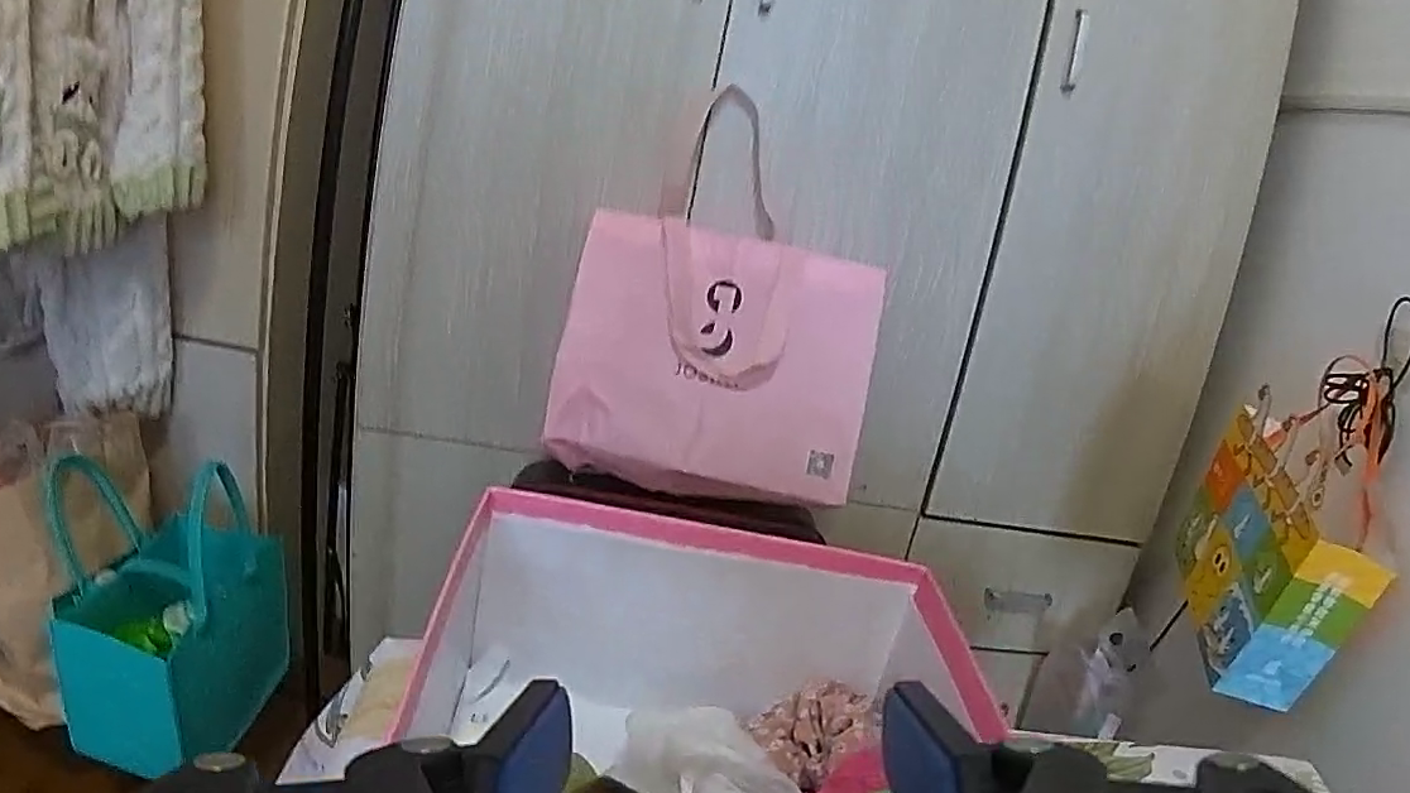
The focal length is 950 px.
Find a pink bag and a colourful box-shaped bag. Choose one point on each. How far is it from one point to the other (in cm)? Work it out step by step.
Pink bag: pixel (717, 360), depth ≈ 95.0 cm
Colourful box-shaped bag: pixel (154, 691), depth ≈ 82.4 cm
Difference across the image ≈ 66.6 cm
Depth difference = 95.0 - 82.4 = 12.6 cm
Total distance = √(difference across the image² + depth difference²) = √(66.6² + 12.6²) = 67.8 cm
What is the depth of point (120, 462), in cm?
102.2
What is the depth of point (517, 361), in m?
1.058
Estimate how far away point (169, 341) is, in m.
1.107
